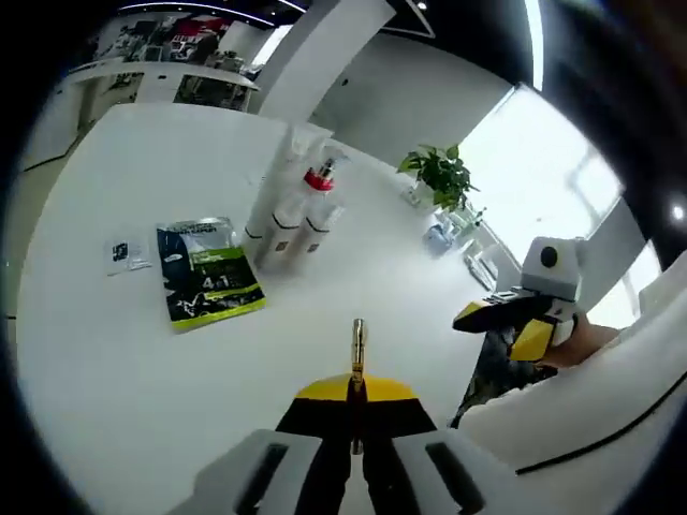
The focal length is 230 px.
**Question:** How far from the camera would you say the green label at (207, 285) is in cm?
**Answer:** ~21.6 centimeters

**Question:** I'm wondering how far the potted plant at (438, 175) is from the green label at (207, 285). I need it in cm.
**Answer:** ~101.4 centimeters

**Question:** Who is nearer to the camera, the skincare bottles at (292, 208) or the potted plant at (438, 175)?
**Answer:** the skincare bottles

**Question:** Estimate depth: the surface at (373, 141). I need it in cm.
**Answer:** ~256.2 centimeters

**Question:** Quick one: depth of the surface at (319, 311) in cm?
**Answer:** ~29.9 centimeters

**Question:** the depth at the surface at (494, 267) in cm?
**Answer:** ~148.0 centimeters

